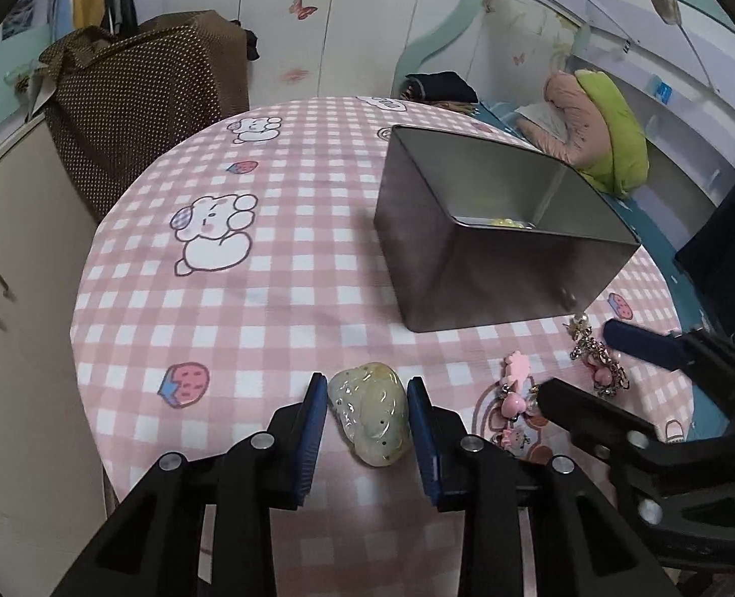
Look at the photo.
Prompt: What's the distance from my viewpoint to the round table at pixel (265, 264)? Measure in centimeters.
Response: About 16.7 cm

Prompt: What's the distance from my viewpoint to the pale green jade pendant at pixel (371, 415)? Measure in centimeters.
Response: About 11.2 cm

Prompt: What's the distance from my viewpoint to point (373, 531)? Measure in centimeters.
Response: About 9.3 cm

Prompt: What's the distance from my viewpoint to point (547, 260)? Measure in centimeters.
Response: About 12.3 cm

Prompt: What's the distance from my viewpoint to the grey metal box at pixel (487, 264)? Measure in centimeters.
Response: About 11.9 cm

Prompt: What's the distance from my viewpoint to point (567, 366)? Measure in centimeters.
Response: About 15.1 cm

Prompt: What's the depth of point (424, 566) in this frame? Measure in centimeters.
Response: About 8.4 cm

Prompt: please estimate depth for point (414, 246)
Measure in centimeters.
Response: About 13.4 cm

